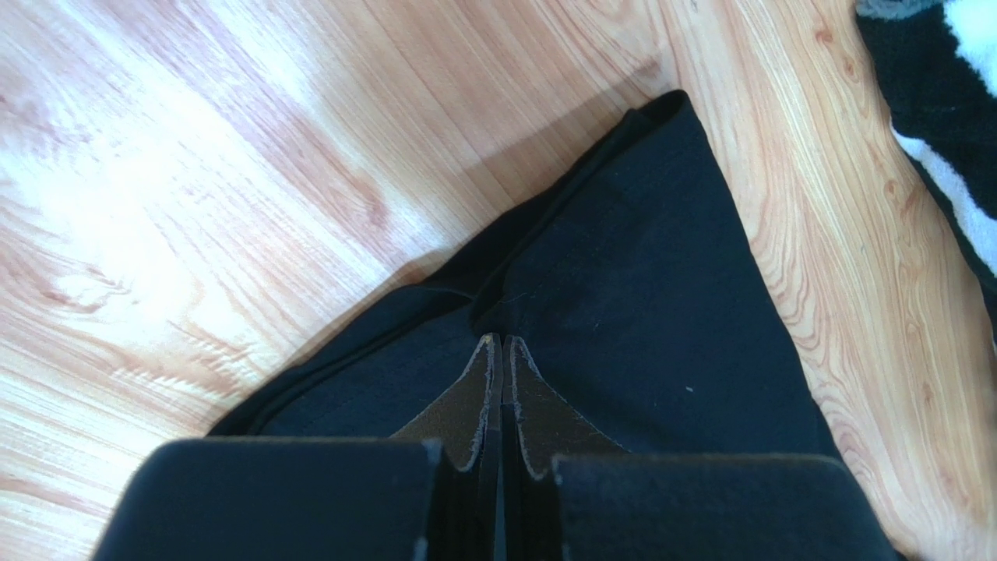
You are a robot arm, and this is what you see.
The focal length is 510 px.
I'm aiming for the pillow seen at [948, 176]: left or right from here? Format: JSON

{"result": "right"}

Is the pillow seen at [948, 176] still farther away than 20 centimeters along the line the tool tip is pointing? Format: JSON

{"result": false}

